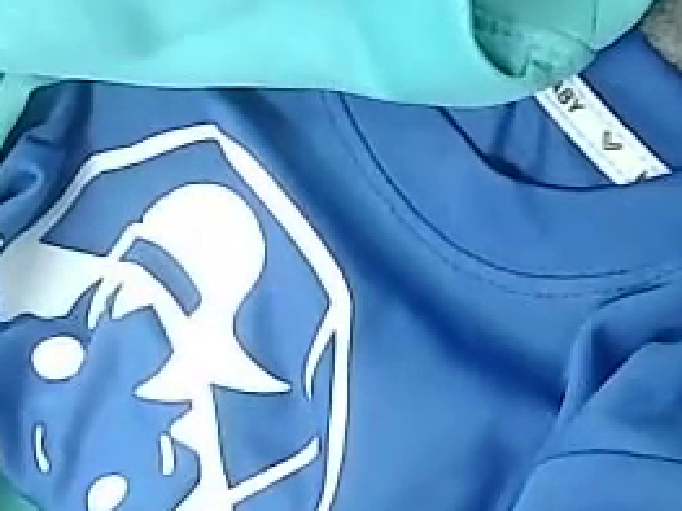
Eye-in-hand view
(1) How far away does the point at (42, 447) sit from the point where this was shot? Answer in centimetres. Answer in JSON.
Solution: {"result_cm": 27.8}
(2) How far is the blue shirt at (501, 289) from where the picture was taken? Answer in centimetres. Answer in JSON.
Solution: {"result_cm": 26.5}
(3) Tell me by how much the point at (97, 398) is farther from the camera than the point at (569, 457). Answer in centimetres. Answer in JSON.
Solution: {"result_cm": 4.2}
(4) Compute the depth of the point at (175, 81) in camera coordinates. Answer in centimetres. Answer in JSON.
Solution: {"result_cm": 28.0}
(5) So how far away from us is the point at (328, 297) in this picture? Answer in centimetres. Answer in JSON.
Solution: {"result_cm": 25.7}
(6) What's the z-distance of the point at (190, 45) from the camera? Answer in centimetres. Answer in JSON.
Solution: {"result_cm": 27.5}
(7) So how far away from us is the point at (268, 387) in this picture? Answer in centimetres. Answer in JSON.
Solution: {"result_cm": 26.5}
